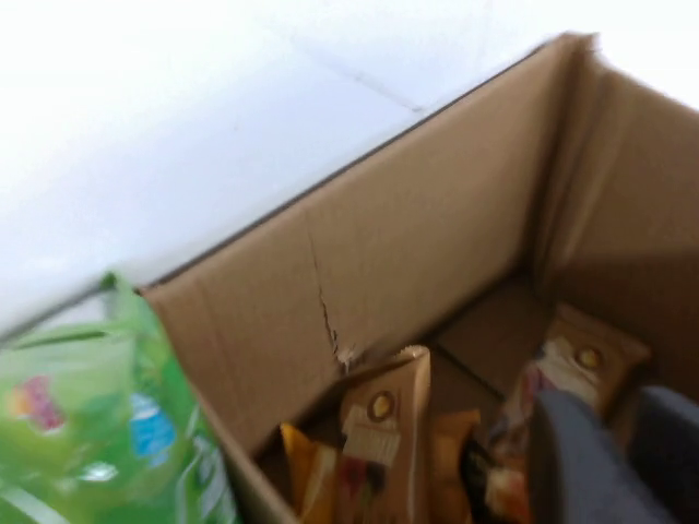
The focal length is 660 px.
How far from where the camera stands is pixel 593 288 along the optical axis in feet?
1.387

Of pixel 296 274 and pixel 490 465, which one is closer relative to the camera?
pixel 296 274

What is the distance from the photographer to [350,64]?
0.827 ft

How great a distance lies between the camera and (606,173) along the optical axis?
1.184 ft

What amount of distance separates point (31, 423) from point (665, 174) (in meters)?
0.305

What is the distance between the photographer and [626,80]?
0.321m

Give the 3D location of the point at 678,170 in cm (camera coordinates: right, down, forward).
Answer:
(16.4, -5.0, 32.8)

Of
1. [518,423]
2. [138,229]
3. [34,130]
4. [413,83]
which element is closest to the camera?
[34,130]

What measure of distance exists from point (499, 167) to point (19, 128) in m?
0.244

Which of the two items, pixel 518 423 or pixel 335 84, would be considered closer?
pixel 335 84

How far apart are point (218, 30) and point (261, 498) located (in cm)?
15.5

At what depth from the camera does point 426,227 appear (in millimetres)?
347

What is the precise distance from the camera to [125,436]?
0.575 feet

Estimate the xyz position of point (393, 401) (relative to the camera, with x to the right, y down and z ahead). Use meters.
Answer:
(0.027, 0.072, 0.366)

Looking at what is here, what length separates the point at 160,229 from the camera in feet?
0.795

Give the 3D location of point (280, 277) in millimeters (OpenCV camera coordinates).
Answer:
(-29, 3, 290)

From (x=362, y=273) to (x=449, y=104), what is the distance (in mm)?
93

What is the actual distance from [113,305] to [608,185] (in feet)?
0.884

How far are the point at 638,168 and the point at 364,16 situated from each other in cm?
18.2

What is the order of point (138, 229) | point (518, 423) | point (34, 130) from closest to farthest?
point (34, 130)
point (138, 229)
point (518, 423)

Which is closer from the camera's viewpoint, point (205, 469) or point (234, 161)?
point (205, 469)

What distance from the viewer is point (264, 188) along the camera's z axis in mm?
262

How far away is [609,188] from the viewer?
366 millimetres
